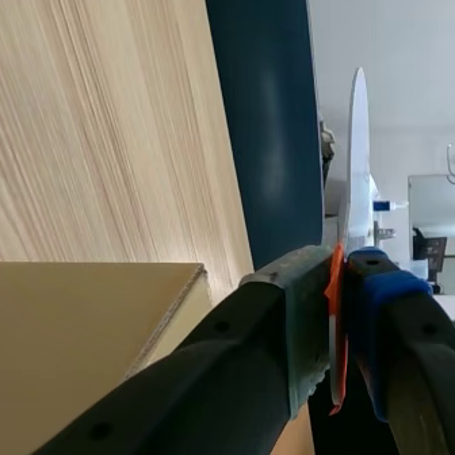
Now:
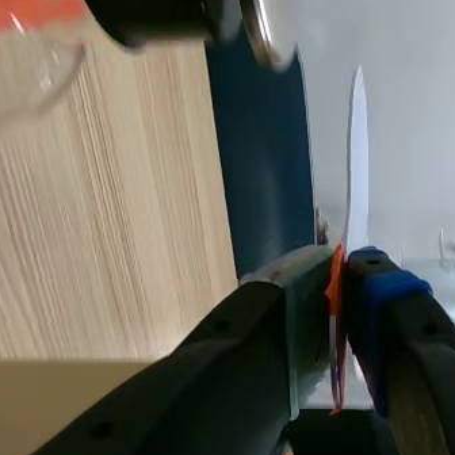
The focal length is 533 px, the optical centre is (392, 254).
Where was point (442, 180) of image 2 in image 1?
[450, 91]
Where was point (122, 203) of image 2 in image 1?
[108, 100]
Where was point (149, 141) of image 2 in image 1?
[134, 32]
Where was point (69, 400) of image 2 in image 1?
[56, 300]
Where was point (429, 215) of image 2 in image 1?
[437, 129]
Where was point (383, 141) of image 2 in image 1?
[389, 48]
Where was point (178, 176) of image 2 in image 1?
[169, 74]
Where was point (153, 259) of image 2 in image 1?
[147, 162]
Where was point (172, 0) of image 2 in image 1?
out of view
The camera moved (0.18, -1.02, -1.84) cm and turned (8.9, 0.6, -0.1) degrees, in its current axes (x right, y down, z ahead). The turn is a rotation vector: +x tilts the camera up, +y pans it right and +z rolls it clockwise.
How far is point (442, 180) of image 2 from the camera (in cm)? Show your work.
Match in image 1: (450, 91)
Lens distortion: small
With the camera's turn undone = (450, 91) rotated by (-8.9, -0.6, 0.1) degrees = (443, 178)
Disparity in y = 178 − 180 = -2 px, too small to triangulate
Depth by eye ≈ 256.1 cm
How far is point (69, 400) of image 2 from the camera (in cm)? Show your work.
Match in image 1: (56, 300)
Lens distortion: too large to triangulate
Depth by eye ≈ 18.1 cm
